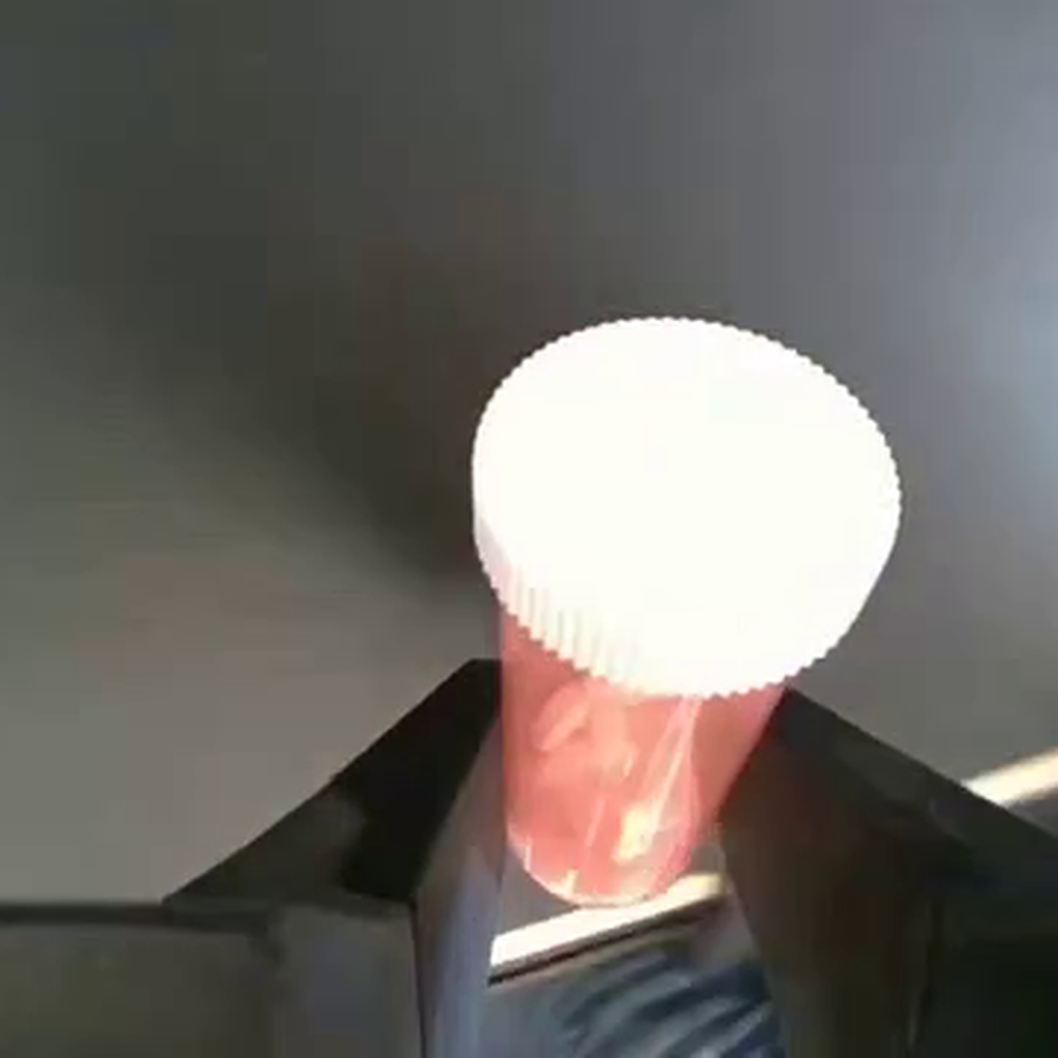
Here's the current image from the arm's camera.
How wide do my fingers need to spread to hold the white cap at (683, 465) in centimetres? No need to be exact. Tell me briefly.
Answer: The white cap at (683, 465) has a width of 3 centimeters.
